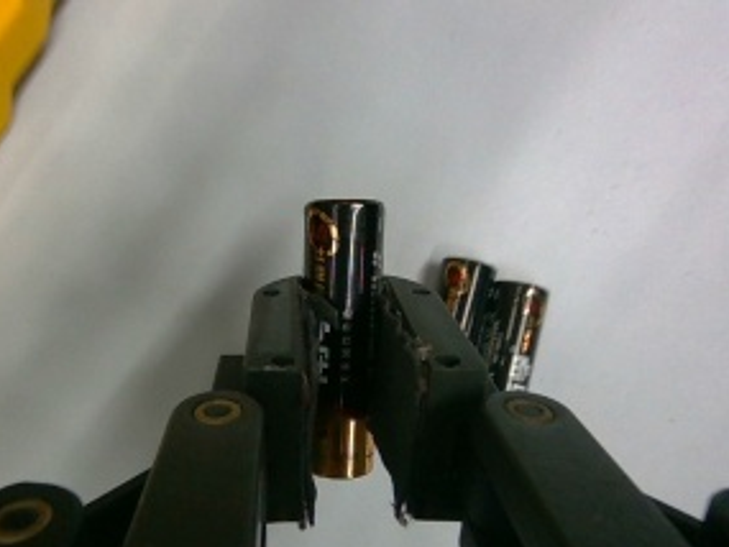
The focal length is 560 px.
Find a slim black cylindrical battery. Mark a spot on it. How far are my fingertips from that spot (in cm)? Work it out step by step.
Where the fingertips would meet: pixel (336, 344), depth ~ 11.4 cm
Slim black cylindrical battery: pixel (517, 300), depth ~ 13.8 cm
Forward = object depth - fingertip depth = 13.8 - 11.4 = 2.4 cm
Right of the fingertips ~ 4.7 cm
Down from the fingertips ~ -0.9 cm
Total distance = sqrt(forward**2 + right**2 + down**2) = sqrt(2.4**2 + 4.7**2 + (-0.9)**2) = 5.4 cm
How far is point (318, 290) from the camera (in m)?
0.09
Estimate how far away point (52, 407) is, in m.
0.16
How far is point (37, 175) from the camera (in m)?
0.16
